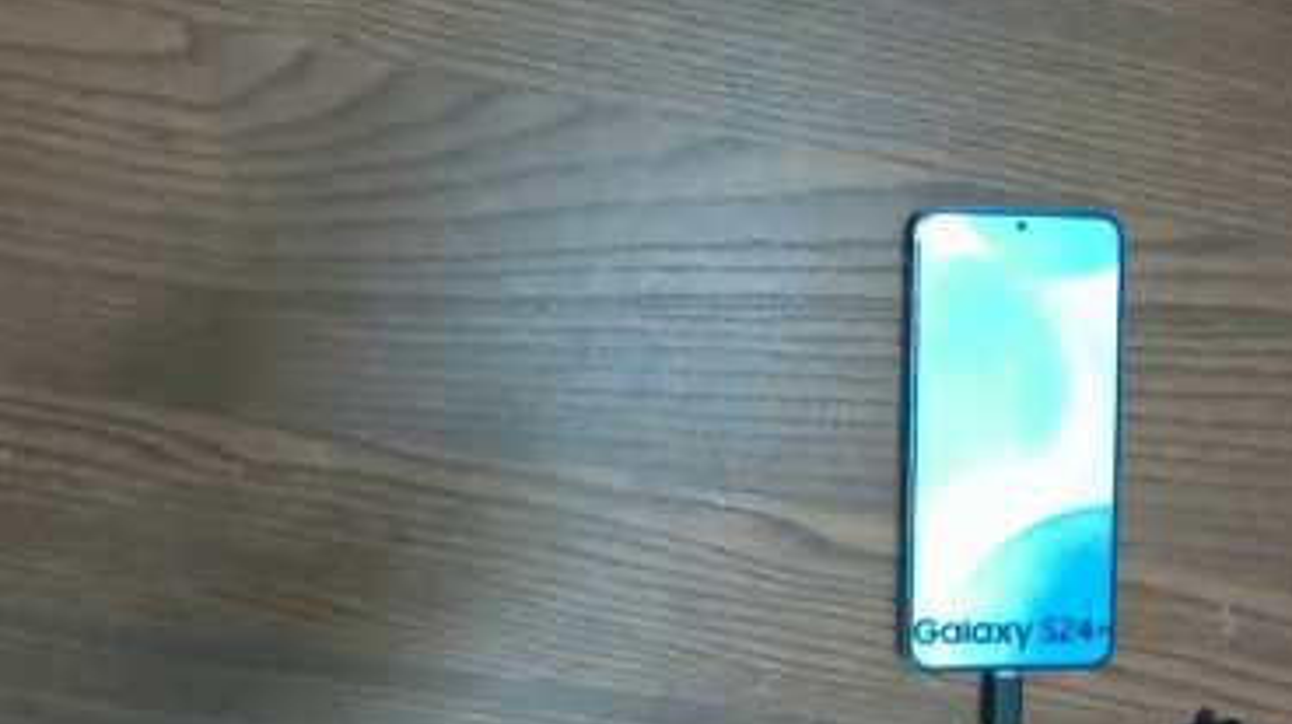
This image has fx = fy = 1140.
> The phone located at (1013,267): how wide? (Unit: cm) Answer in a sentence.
I'd say 7.5 cm.
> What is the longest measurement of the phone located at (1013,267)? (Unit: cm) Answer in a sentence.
I make the phone located at (1013,267) about 15.6 cm.
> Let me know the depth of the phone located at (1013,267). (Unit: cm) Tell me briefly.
Close to 38.6 cm.
